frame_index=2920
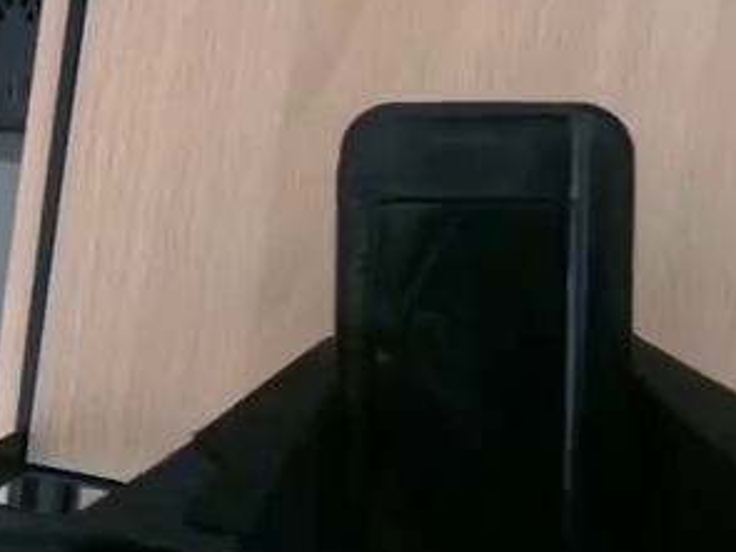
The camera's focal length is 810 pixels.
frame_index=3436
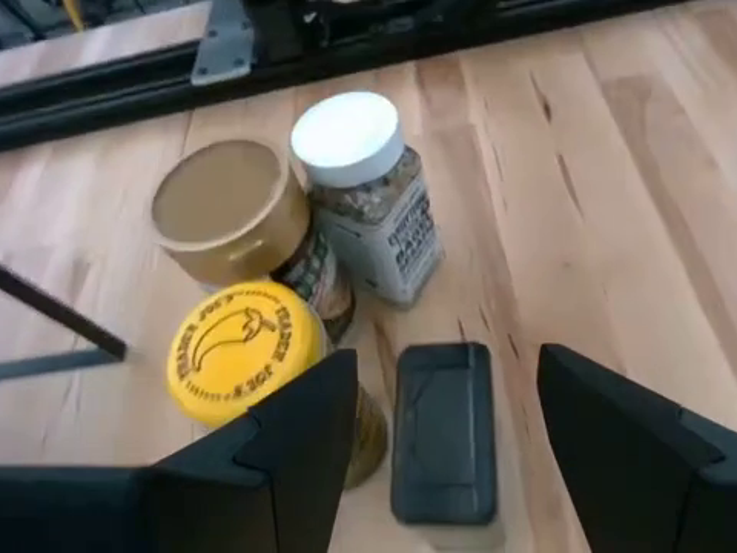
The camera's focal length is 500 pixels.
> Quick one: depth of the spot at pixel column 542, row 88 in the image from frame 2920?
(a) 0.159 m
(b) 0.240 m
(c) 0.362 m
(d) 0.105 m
a
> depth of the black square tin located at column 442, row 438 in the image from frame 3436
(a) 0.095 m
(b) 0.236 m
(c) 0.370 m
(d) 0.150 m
d
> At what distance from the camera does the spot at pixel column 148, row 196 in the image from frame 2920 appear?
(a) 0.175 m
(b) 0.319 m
a
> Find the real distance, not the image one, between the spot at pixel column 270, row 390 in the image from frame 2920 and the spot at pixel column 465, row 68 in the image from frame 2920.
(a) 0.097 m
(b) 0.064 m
a
